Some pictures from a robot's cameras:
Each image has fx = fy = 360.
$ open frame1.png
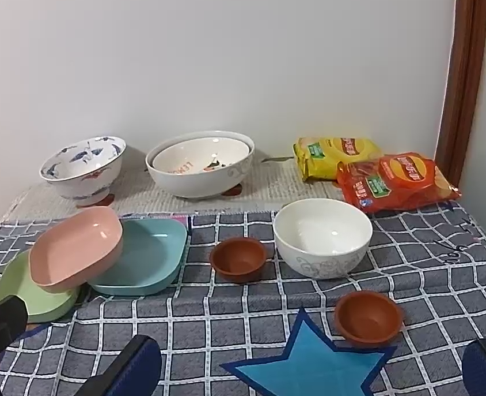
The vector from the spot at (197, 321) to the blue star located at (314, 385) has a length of 5.7 inches.
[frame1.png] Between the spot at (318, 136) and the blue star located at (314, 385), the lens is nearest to the blue star located at (314, 385).
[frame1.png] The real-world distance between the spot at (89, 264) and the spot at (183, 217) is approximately 7.6 inches.
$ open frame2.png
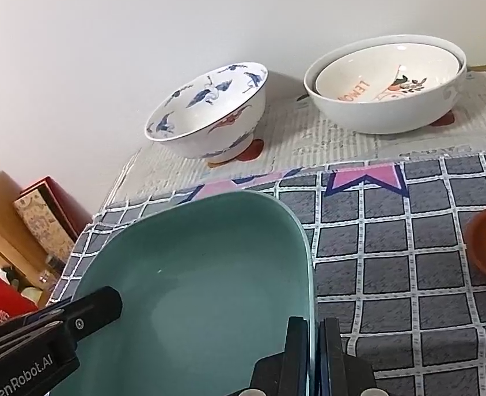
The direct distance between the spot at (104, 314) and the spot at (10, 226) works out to 32.4 inches.
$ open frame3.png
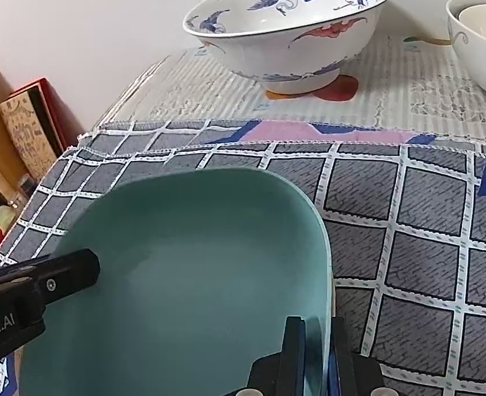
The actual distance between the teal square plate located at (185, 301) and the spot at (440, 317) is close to 4.7 inches.
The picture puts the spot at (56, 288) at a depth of 5.4 inches.
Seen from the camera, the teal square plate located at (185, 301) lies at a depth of 6.1 inches.
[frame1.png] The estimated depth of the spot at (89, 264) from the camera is 15.1 inches.
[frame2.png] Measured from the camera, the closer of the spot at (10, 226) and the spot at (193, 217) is the spot at (193, 217).
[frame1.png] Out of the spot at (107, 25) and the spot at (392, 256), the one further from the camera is the spot at (107, 25).
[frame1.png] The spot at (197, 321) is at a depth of 14.7 inches.
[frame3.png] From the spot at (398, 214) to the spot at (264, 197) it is 3.3 inches.
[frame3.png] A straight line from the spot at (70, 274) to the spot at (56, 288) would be 0.4 inches long.
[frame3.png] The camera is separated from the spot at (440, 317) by 5.5 inches.
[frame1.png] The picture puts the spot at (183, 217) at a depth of 21.6 inches.
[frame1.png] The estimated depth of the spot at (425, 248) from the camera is 17.5 inches.
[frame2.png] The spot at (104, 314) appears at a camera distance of 6.4 inches.
